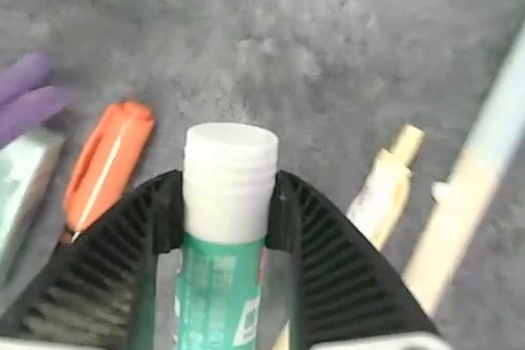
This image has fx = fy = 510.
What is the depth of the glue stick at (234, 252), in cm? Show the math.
Real size: about 1.9 cm
Opposite edges: (183, 249), (264, 254)
Size in the image = sqrt((264 - 183)^2 + (254 - 249)^2) = 81 px
Depth = focal length * real size / size in the image = 510 * 1.9 / 81 = 12.0 cm
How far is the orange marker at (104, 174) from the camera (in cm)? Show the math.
Real size: about 1.6 cm
Opposite edges: (76, 161), (126, 184)
Size in the image = sqrt((126 - 76)^2 + (184 - 161)^2) = 55 px
Depth = focal length * real size / size in the image = 510 * 1.6 / 55 = 14.8 cm
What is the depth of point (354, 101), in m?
0.16
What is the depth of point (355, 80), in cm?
15.7
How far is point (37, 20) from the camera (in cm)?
15.4
